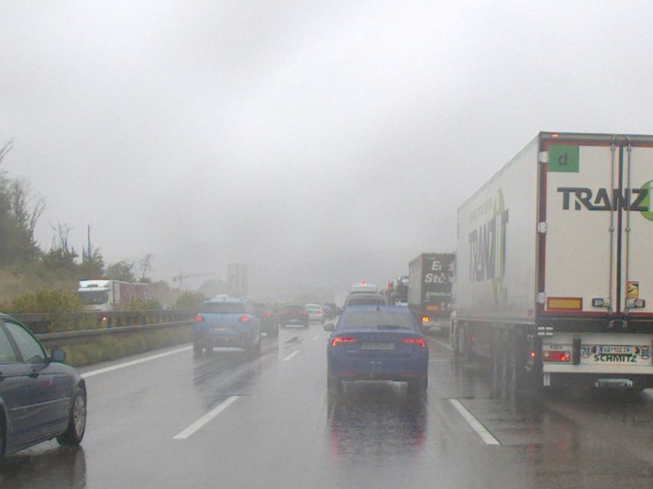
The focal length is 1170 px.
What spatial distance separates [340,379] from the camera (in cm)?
1930

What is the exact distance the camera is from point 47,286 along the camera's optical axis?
2795 centimetres

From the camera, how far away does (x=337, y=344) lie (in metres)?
19.5

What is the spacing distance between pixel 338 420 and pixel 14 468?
10.7 meters

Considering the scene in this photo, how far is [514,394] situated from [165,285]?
58913mm

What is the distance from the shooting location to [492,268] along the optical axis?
18.1 meters

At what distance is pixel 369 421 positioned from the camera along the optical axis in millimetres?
19252

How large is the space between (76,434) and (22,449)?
3.45 m

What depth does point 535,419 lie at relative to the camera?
58.4ft

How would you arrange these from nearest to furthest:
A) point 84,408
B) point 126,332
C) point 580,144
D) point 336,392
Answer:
point 84,408 → point 580,144 → point 336,392 → point 126,332

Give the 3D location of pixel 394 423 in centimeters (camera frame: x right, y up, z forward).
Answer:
(112, -281, 1913)

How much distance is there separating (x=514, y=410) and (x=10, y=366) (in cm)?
1040

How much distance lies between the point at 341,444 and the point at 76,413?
291 inches

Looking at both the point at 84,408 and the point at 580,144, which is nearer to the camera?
the point at 84,408

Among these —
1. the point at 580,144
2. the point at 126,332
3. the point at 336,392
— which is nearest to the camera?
the point at 580,144

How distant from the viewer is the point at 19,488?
31.9 ft

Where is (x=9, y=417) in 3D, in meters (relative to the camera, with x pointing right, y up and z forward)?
(-2.67, -1.40, 10.04)

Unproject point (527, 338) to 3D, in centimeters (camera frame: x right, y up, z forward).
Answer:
(311, -139, 1797)

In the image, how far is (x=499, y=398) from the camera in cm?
1797

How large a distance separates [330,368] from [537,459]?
148 inches

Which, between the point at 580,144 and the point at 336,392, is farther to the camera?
the point at 336,392

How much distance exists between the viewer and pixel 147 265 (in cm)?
7552

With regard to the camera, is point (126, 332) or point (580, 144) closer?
point (580, 144)
